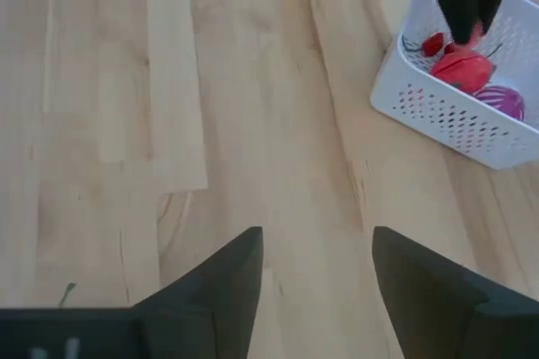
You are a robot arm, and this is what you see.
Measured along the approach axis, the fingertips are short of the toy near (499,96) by ten inches.
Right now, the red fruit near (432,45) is fourteen inches from the gripper tips.
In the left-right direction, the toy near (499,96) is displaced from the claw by eight inches to the right.
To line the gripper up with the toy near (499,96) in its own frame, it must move one inch up.
